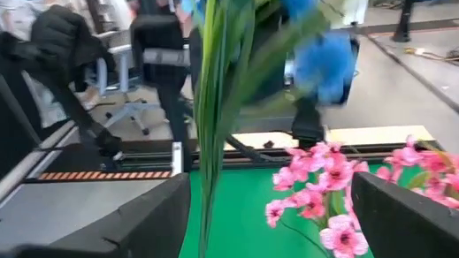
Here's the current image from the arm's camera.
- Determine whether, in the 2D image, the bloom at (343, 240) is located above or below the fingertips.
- In the 2D image, the bloom at (343, 240) is below the fingertips.
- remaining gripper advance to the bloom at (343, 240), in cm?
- Looks like 9.2 cm.
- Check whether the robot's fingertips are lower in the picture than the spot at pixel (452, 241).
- No.
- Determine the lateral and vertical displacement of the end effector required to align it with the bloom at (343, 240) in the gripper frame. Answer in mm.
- Move 75 mm right and 103 mm down.
